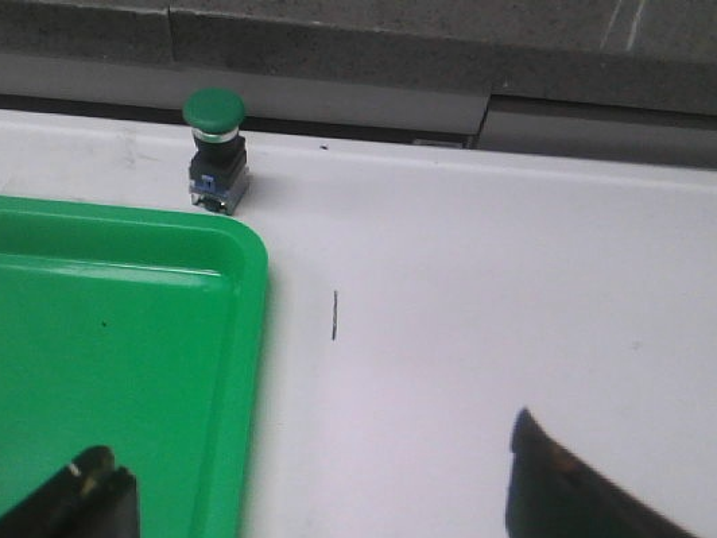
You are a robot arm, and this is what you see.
Carrying the green tray at (49, 329) to the green button means a horizontal move to the right in the frame.
In this shot, the vertical image direction of the green tray at (49, 329) with respect to the green button is down.
